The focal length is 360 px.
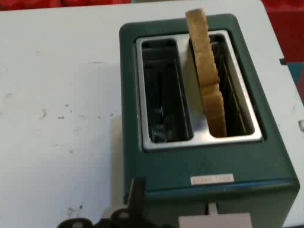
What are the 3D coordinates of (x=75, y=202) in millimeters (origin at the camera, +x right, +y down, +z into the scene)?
(-90, 104, 420)

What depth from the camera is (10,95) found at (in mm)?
544

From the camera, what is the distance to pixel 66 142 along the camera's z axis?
479 millimetres

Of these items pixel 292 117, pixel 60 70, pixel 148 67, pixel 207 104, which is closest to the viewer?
pixel 207 104

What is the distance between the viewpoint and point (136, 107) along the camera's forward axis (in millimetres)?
296

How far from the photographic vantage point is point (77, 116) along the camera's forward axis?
0.508m

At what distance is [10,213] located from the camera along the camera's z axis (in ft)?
1.368

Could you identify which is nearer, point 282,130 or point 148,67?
point 148,67

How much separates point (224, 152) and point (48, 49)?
1.440 feet

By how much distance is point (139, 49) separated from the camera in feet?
1.133

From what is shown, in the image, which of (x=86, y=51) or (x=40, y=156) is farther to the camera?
(x=86, y=51)

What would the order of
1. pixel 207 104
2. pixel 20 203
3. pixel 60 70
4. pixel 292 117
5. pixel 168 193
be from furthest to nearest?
pixel 60 70 > pixel 292 117 > pixel 20 203 > pixel 207 104 > pixel 168 193

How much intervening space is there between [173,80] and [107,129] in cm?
14.4

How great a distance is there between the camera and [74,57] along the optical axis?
59.3 cm

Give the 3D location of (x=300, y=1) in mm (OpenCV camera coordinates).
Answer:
(323, -246, 789)

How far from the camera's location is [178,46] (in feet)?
1.118

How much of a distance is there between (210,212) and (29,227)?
24.3 cm

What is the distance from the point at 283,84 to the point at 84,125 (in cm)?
29.4

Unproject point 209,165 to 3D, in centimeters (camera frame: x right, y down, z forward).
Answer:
(4.1, 3.7, 25.5)

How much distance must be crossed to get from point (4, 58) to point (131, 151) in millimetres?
423

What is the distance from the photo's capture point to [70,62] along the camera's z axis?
58.5 centimetres

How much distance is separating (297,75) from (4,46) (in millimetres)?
705

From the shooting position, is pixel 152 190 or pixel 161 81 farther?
pixel 161 81
